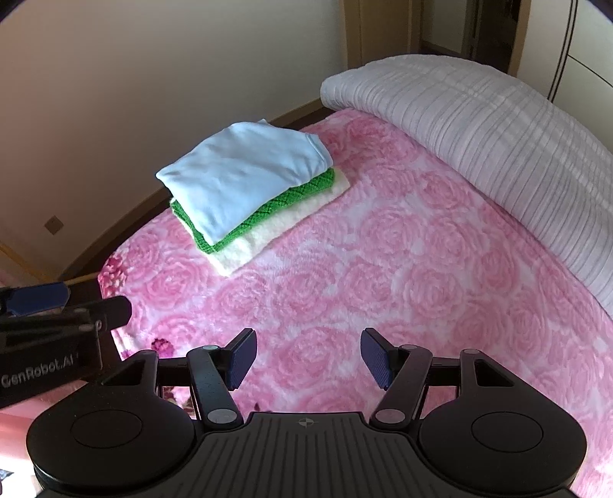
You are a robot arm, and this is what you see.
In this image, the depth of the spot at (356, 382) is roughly 0.401 metres.
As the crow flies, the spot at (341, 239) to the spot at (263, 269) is 0.154 metres.
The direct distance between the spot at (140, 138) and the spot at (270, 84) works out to 0.743 metres.
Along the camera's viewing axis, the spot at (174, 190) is 0.475 metres out.
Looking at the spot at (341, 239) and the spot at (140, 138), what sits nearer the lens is the spot at (341, 239).
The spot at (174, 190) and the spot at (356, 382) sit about 0.448 metres from each other.
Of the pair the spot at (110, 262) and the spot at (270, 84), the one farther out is the spot at (270, 84).
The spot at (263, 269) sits 0.513 metres from the camera.
